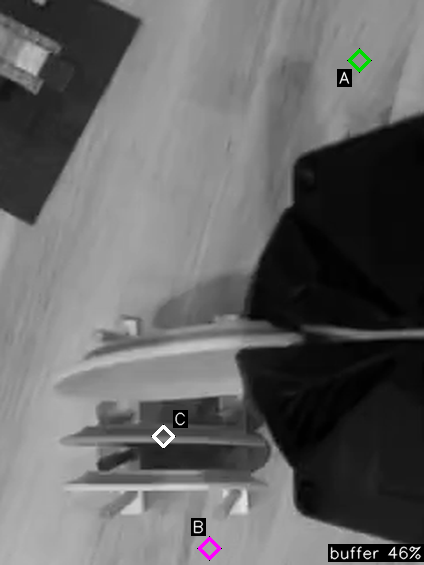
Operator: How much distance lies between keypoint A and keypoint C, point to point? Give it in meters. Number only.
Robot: 0.280
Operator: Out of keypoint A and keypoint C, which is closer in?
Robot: keypoint C
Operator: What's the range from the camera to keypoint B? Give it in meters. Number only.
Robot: 0.408
